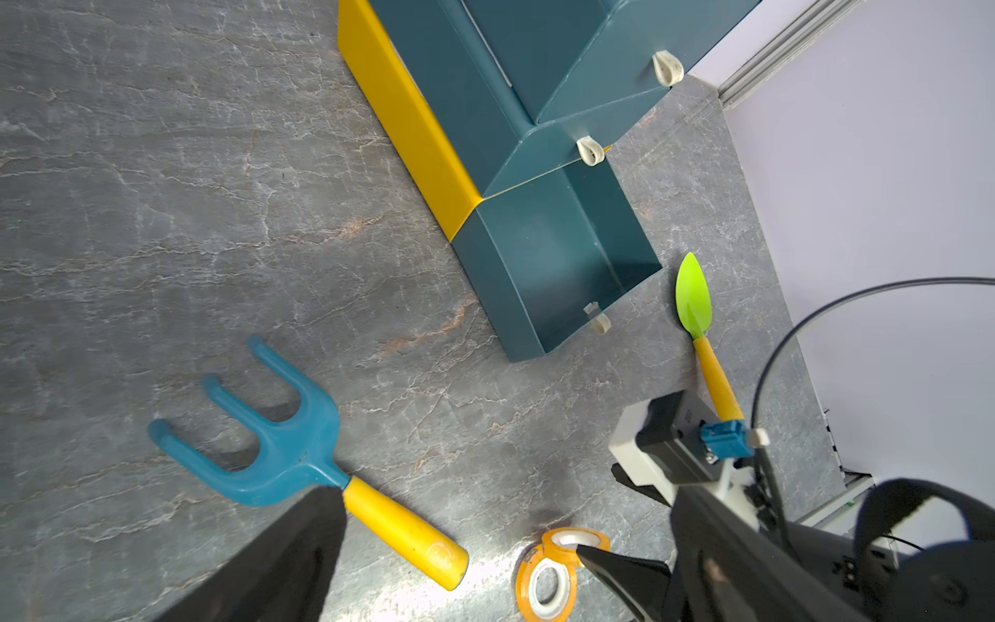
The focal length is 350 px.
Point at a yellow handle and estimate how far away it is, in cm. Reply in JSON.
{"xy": [437, 555], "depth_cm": 23.7}
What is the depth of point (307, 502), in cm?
8.8
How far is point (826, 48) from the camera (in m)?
0.610
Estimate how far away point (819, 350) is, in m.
0.628
